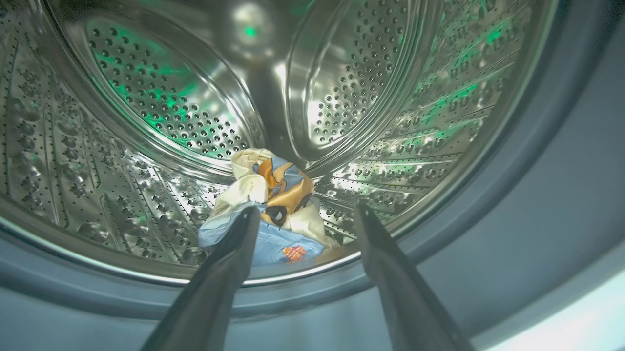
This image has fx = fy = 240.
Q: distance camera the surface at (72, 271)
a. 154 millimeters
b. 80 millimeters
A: a
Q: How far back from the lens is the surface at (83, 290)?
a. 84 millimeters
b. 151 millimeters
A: b
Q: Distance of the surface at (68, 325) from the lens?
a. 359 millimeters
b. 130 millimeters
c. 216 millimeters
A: b
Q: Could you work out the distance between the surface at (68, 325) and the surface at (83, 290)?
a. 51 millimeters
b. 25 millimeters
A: b
